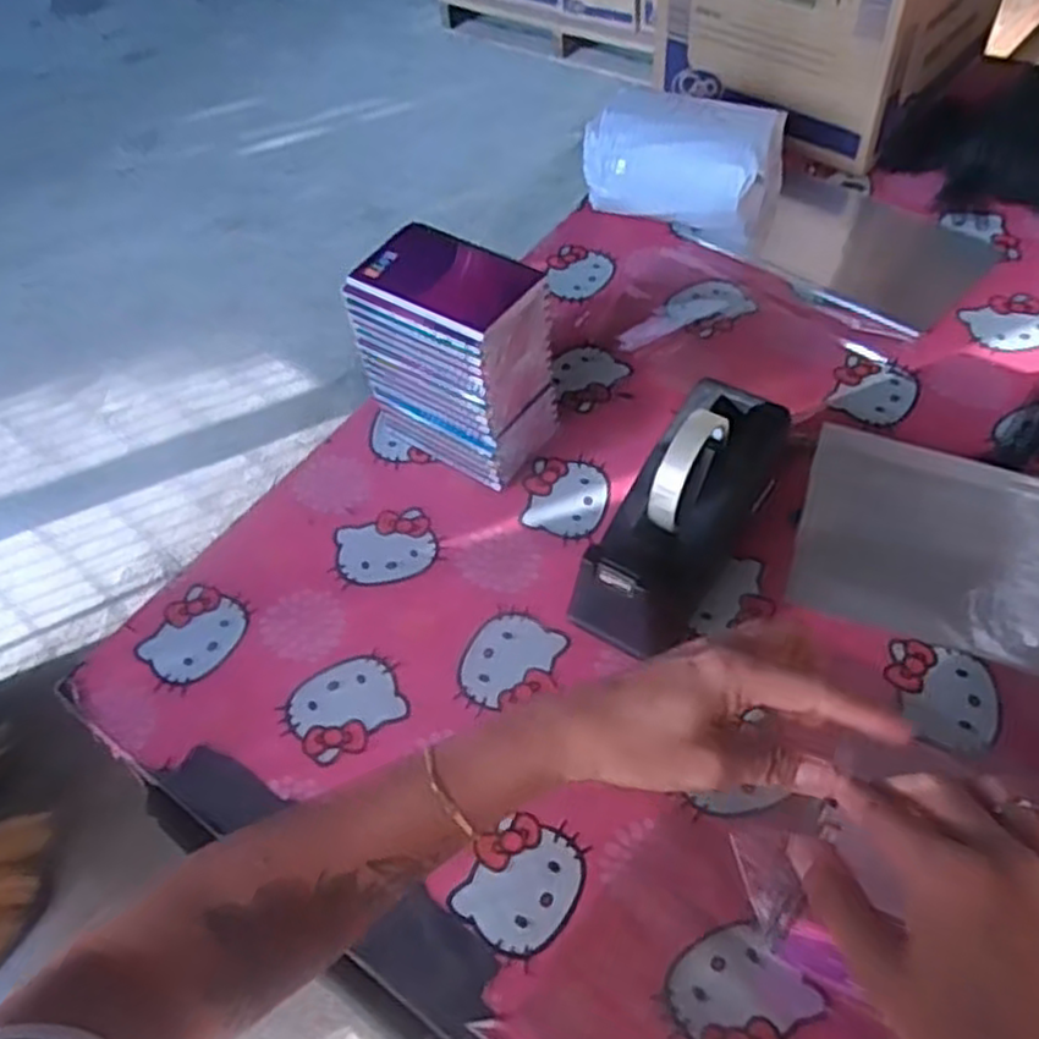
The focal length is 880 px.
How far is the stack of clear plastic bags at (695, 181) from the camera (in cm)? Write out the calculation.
Edges: (581, 153), (781, 186)
True size ≈ 21.0 cm
Size in pixels = √((781 − 581)² + (186 − 153)²) = 203 px
Distance = focal length × true size ÷ size in pixels = 880 × 21.0 ÷ 203 = 91.0 cm
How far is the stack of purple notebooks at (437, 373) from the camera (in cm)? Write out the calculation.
Edges: (445, 232), (447, 465)
True size ≈ 18.9 cm
Size in pixels = √((447 − 445)² + (465 − 232)²) = 233 px
Distance = focal length × true size ÷ size in pixels = 880 × 18.9 ÷ 233 = 71.4 cm
